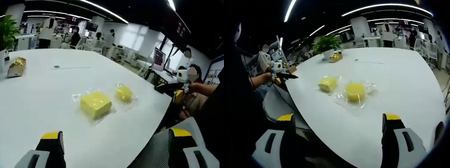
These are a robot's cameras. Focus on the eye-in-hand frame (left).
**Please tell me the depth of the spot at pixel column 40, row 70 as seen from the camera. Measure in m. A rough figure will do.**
Close to 0.39 m.

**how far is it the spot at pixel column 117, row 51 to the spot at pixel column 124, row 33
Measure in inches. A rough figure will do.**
Just about 57 in.

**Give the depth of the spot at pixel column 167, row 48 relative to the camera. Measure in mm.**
Somewhere near 3801 mm.

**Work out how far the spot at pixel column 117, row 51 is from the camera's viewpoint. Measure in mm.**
Somewhere near 4771 mm.

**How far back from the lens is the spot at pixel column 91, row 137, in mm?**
Roughly 212 mm from the viewpoint.

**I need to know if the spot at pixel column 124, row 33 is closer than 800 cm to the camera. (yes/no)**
Yes.

